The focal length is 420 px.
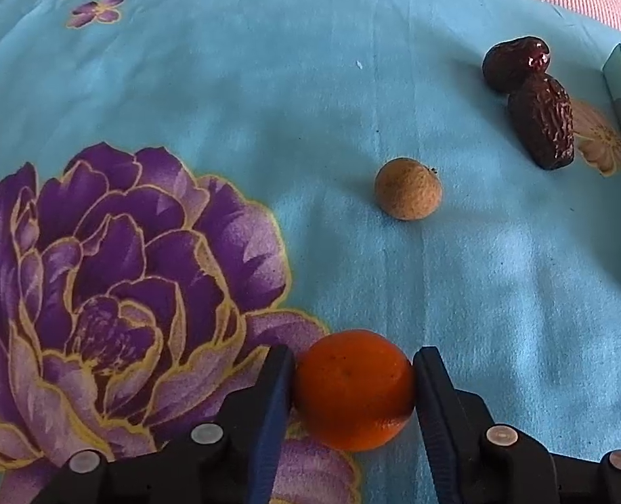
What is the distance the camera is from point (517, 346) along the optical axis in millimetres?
139

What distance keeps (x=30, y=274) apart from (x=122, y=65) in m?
0.12

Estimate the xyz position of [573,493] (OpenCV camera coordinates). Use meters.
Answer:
(0.048, 0.046, 0.057)

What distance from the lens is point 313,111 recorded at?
0.19 metres

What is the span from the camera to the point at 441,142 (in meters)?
0.19

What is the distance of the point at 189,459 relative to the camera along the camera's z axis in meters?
0.07

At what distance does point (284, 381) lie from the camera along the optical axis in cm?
10.4

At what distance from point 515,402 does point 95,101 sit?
22.7cm

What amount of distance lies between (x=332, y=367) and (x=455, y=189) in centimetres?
10.6

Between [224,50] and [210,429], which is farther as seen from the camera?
[224,50]

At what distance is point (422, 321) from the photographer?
0.466 ft

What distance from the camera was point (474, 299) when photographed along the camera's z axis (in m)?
0.15

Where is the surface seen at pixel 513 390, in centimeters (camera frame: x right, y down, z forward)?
(7.2, 5.1, 13.1)

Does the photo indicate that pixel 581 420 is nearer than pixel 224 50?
Yes

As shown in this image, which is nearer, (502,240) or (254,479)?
(254,479)

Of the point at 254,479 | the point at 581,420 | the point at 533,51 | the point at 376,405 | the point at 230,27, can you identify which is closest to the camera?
the point at 254,479

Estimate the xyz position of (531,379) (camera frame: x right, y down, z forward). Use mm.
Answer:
(81, 48, 134)

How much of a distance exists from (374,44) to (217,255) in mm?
160

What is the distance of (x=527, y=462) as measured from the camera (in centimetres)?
6.2

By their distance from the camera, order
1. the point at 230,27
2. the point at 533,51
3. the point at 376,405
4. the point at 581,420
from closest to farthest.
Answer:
1. the point at 376,405
2. the point at 581,420
3. the point at 533,51
4. the point at 230,27

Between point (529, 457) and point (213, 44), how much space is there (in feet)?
0.76

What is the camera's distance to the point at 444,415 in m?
0.08

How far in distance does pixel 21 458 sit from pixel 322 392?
0.351 feet
